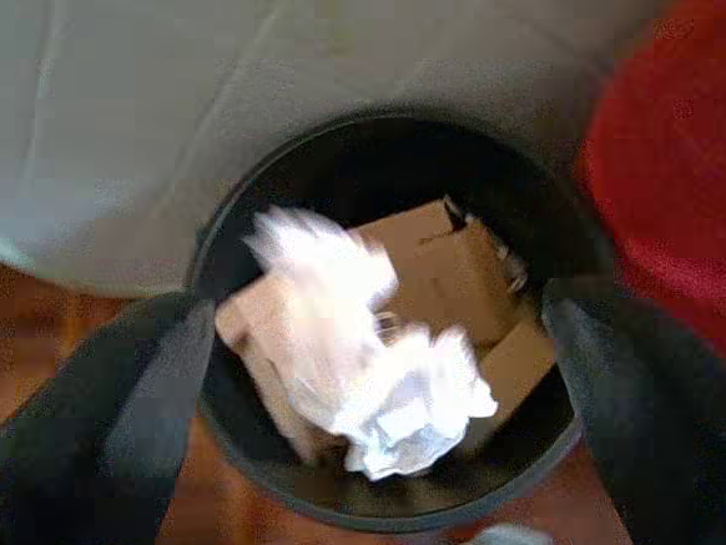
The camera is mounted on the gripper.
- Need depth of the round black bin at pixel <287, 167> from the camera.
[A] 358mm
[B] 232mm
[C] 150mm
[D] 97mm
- [A]
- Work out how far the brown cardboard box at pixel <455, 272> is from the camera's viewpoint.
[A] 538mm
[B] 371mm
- [B]
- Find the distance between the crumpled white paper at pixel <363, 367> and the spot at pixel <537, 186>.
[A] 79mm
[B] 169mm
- [B]
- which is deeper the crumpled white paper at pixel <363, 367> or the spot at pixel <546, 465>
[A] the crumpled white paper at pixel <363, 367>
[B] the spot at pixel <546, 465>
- [A]
